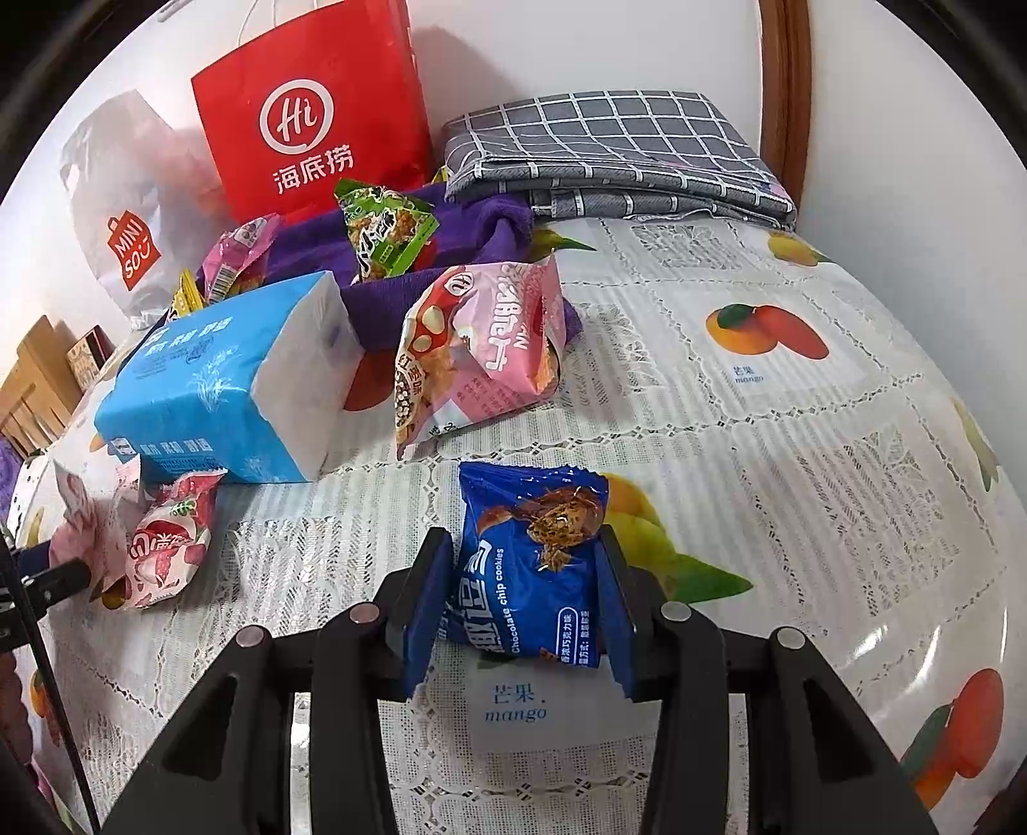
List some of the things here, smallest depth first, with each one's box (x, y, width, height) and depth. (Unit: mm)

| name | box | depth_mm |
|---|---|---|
| blue tissue pack | [94, 271, 269, 212] | 115 |
| pink candy wrapper | [395, 258, 170, 199] | 130 |
| green snack packet | [334, 179, 104, 105] | 183 |
| purple towel | [265, 184, 317, 167] | 224 |
| pink candy wrapper | [203, 214, 79, 90] | 236 |
| gray checkered folded cloth | [445, 90, 352, 138] | 285 |

